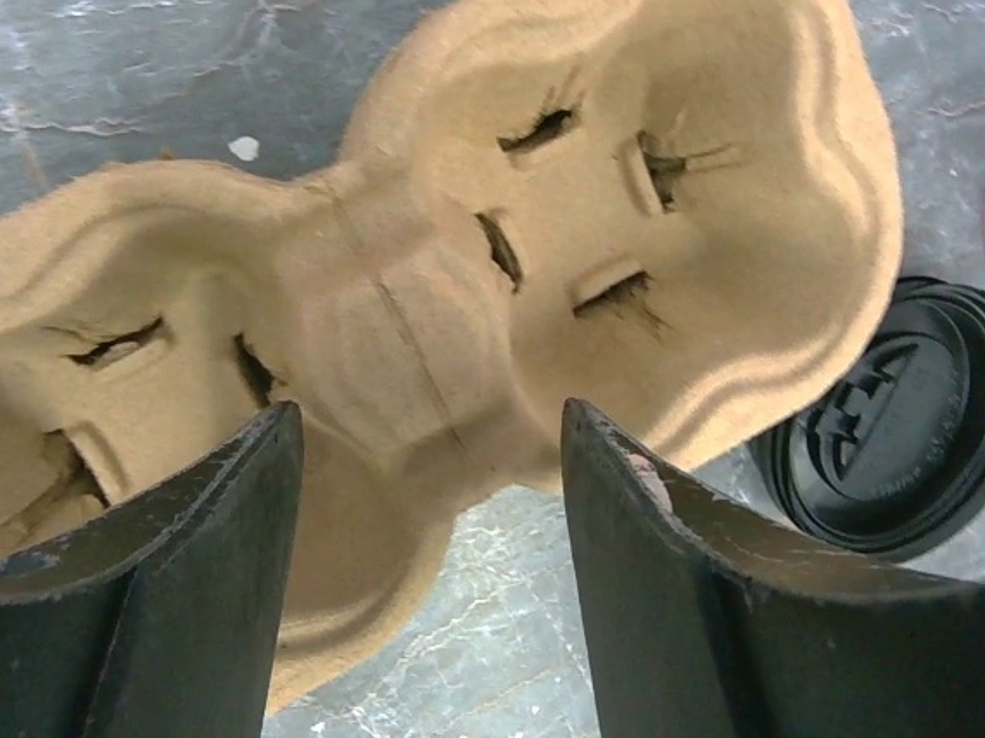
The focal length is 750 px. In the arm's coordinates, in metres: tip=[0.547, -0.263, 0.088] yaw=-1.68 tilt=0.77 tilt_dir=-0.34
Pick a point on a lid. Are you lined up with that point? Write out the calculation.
Lid: pixel (887, 462)
Spot straight below the gripper: (429, 418)
Gap right in the image ≈ 0.166 m
Gap up in the image ≈ -0.041 m
Image right, in the arm's axes = (cos(yaw), sin(yaw)) = (cos(-1.68), sin(-1.68)) = (-0.109, -0.994)
Image up, in the arm's axes = (-sin(yaw), cos(yaw)) = (0.994, -0.109)
Move = gap right × image right + gap up × image up = 0.166 × (-0.109, -0.994) + (-0.041) × (0.994, -0.109) = (-0.059, -0.161) m
Goal = tip + move = (0.547, -0.263) + (-0.059, -0.161) = (0.488, -0.424) m
Length of the move = √((-0.059)² + (-0.161)²) = 0.171 m
Lined up (within 0.02 m)? 0.171 ≥ 0.02, so no
